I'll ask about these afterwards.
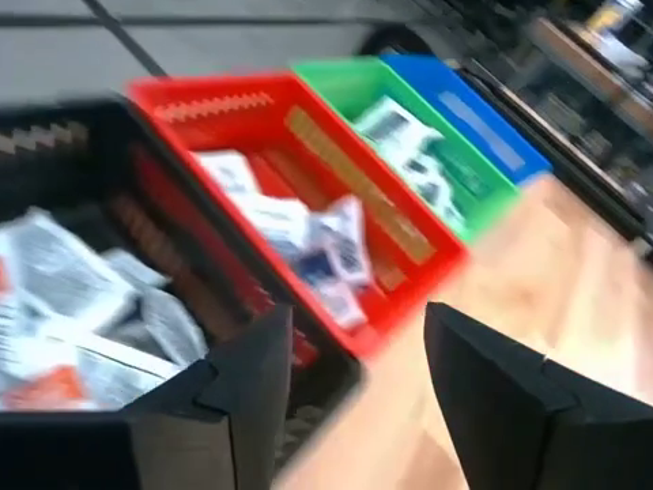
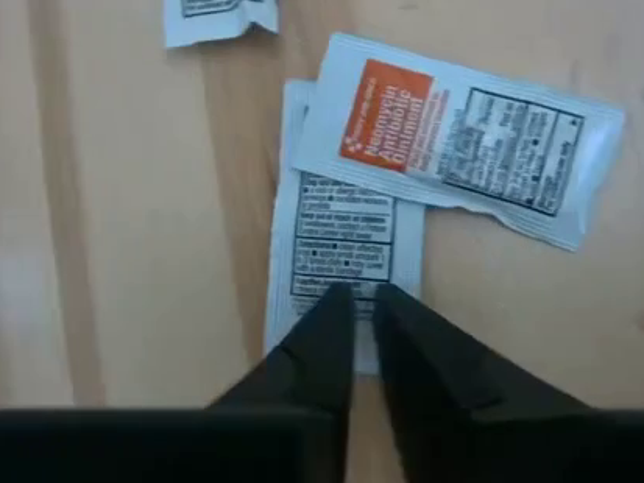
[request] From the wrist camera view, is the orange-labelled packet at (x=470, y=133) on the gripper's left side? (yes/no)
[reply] No
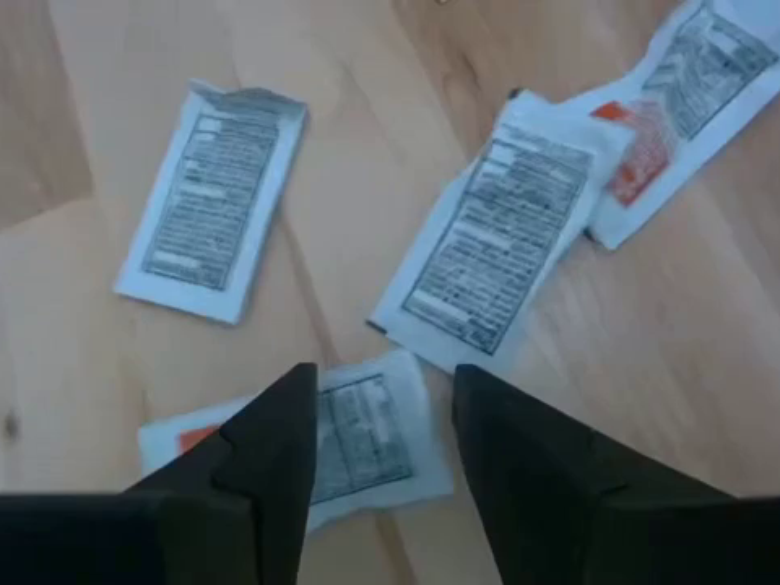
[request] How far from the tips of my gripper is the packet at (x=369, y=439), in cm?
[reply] 1.3
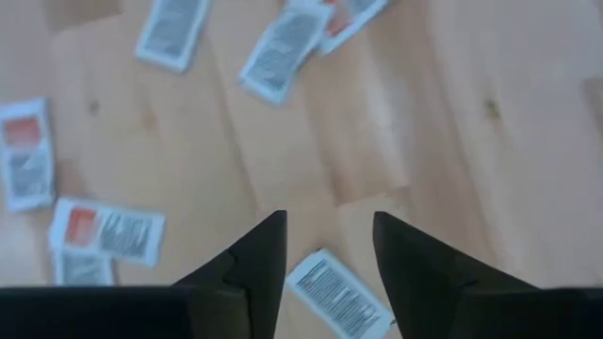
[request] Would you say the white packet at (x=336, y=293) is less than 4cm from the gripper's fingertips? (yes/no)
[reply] No
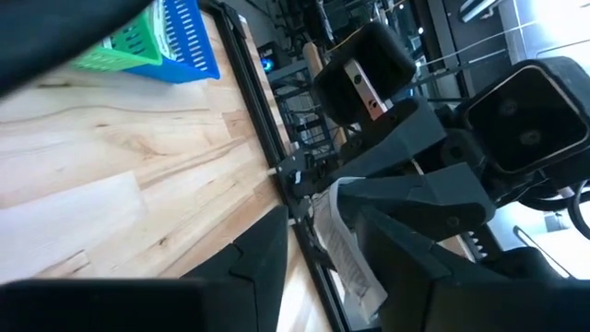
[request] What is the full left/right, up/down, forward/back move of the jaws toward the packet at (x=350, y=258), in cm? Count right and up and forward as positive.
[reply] [+0.8, -0.7, -1.2]
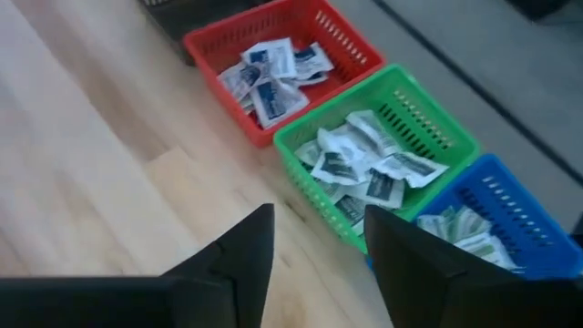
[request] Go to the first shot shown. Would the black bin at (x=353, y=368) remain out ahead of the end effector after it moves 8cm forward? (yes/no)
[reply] No
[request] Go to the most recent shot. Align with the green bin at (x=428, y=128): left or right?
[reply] right
